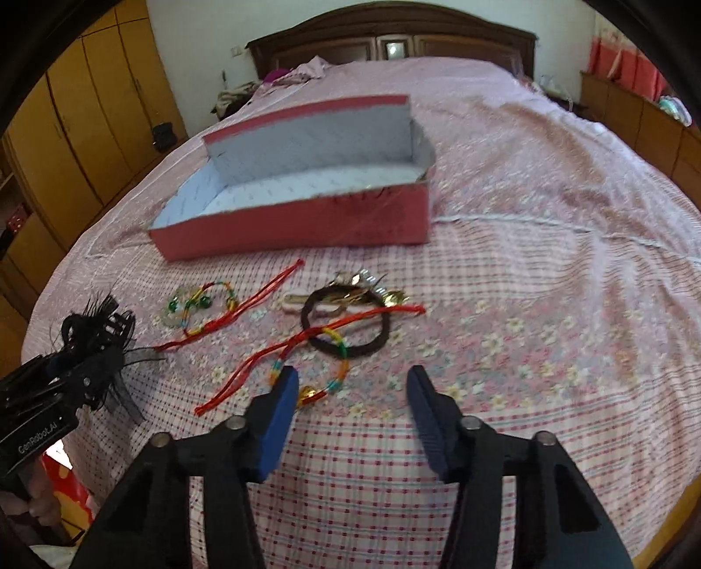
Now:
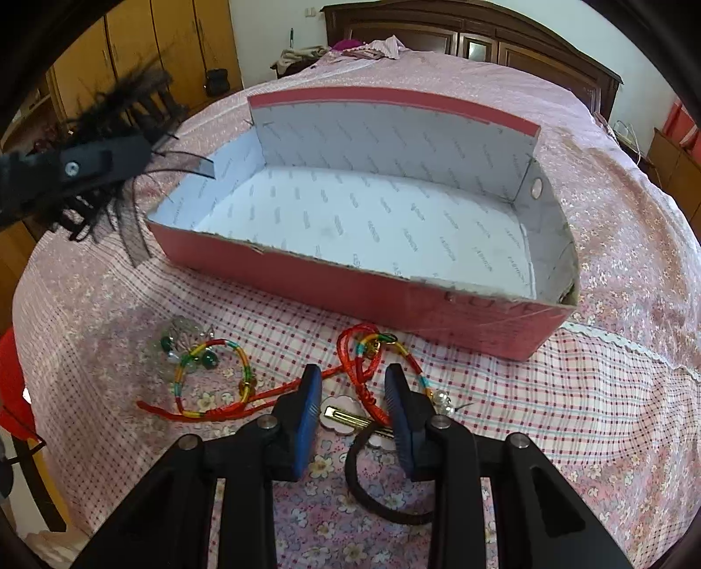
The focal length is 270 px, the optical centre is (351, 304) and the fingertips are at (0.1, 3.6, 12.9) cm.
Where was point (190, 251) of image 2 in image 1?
[182, 241]
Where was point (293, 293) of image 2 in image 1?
[255, 246]
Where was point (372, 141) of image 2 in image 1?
[297, 146]
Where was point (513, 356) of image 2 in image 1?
[414, 239]
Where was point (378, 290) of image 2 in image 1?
[299, 215]
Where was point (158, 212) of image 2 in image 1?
[154, 225]
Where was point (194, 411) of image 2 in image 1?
[197, 329]
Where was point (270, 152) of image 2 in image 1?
[227, 175]
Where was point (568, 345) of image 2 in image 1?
[466, 227]
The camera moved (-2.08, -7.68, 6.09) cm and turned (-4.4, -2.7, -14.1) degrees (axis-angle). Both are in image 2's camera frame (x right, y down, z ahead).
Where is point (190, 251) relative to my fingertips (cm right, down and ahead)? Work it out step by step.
Match in image 1: (182, 241)
Lens distortion: too large to triangulate
Depth ≈ 15.0 cm
Right of the camera ≈ -10.4 cm
Down from the camera ≈ -3.4 cm
Offset = (right, down, depth) − fingertips = (-10.4, -3.4, 15.0) − (0.1, 3.6, 12.9) = (-10.5, -7.0, 2.1) cm
If I closed now, would that point be between the fingertips? no
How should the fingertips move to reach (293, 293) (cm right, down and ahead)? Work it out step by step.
Match in image 1: (255, 246)
Lens distortion: too large to triangulate
Depth ≈ 14.7 cm
Right of the camera = (x − centre x) × depth ÷ focal length = (293 − 351) × 14.7 ÷ 270 = -3.2 cm
Down from the camera = (y − centre y) × depth ÷ focal length = (293 − 304) × 14.7 ÷ 270 = -0.6 cm
Offset = (right, down, depth) − fingertips = (-3.2, -0.6, 14.7) − (0.1, 3.6, 12.9) = (-3.3, -4.2, 1.8) cm
If I closed now, would that point be between the fingertips? no
